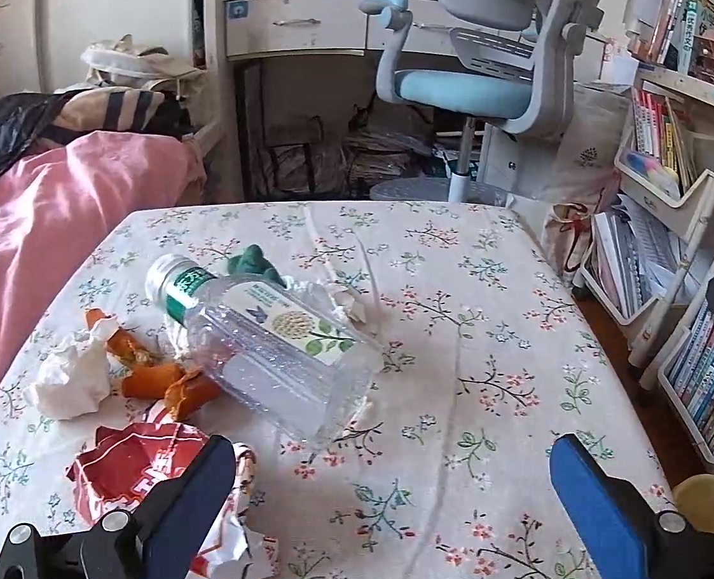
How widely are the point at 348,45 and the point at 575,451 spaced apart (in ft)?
3.94

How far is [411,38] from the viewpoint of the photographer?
3.270 feet

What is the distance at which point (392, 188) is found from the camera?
112.2 centimetres

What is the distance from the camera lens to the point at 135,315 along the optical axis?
30.2cm

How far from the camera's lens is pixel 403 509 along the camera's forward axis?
0.18m

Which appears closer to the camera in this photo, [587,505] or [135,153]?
[587,505]

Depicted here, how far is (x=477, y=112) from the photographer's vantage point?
67.9 centimetres

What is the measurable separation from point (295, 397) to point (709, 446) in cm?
85.8

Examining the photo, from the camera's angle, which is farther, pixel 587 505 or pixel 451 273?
pixel 451 273

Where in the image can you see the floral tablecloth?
(457, 311)

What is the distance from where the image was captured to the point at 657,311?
0.68 metres

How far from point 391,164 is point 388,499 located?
141.7 cm

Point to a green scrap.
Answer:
[254, 263]

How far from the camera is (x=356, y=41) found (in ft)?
3.27

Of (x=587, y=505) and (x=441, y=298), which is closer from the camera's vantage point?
(x=587, y=505)

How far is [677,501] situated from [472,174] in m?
1.30

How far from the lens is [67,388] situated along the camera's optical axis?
0.20m

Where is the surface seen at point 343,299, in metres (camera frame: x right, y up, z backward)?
(-0.010, -0.007, -0.282)

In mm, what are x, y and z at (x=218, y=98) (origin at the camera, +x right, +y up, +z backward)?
(-405, 556, -988)
